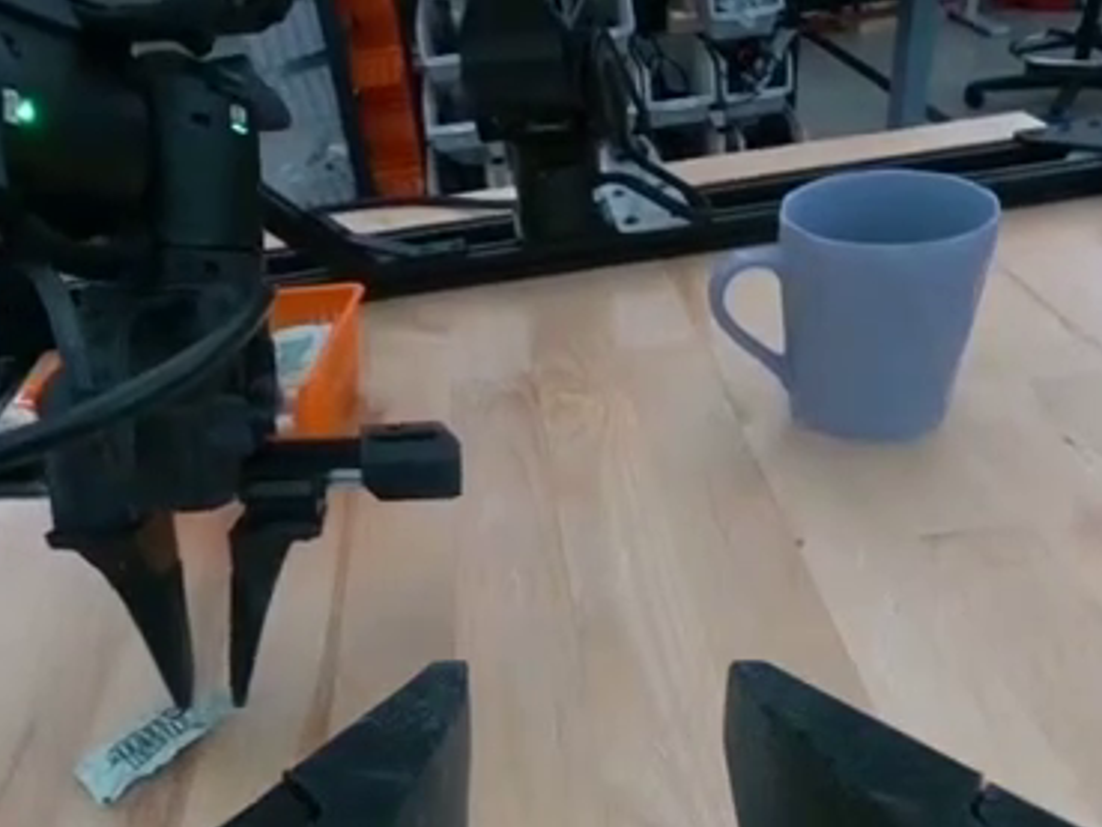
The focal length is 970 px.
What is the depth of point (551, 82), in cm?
55.8
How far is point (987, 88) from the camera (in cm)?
307.2
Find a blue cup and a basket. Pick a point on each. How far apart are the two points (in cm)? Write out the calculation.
Blue cup: pixel (876, 261), depth ≈ 37.9 cm
Basket: pixel (321, 410), depth ≈ 46.7 cm
Gap in the image plane ≈ 23.9 cm
Depth gap = 46.7 − 37.9 = 8.8 cm
Total distance = √(gap in the image plane² + depth gap²) = √(23.9² + 8.8²) = 25.5 cm
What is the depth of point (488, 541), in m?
0.420
